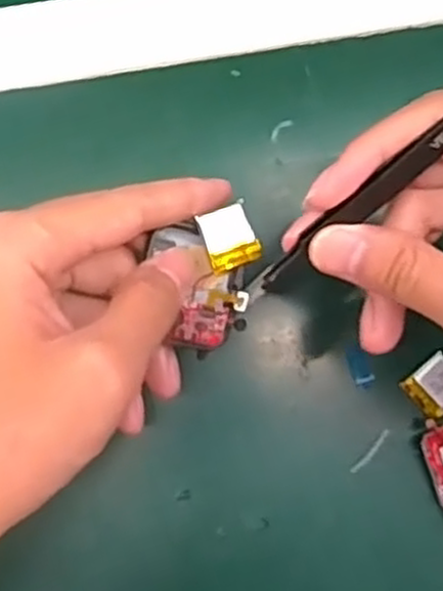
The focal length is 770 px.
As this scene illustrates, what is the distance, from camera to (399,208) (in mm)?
272

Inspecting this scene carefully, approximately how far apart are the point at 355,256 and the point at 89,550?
0.159 meters

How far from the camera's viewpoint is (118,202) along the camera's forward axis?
24.6 centimetres

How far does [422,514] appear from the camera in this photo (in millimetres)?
329

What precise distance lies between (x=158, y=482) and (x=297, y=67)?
0.187 meters

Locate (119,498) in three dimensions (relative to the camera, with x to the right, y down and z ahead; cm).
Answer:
(-4.1, 7.9, 31.9)

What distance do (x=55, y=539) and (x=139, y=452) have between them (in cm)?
4.5

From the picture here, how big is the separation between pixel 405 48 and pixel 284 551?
0.722ft

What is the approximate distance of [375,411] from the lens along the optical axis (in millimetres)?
330

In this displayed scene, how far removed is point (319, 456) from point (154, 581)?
8.1 cm

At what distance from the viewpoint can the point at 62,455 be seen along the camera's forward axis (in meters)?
0.224

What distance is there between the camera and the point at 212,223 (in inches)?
10.83

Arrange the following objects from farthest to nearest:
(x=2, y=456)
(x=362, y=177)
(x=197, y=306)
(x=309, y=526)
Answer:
(x=309, y=526), (x=197, y=306), (x=362, y=177), (x=2, y=456)

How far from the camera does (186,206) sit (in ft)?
0.870

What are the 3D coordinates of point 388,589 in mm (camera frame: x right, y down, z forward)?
(63, 110, 324)

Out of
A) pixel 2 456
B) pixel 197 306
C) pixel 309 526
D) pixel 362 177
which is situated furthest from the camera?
pixel 309 526

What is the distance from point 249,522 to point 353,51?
205mm

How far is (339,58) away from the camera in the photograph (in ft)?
1.119

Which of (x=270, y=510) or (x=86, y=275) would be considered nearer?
(x=86, y=275)

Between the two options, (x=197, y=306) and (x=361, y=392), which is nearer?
(x=197, y=306)

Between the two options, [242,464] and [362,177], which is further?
[242,464]

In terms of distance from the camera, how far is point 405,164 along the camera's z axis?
24.5cm

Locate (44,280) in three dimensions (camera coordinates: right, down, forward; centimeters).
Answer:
(-5.3, -0.5, 23.0)
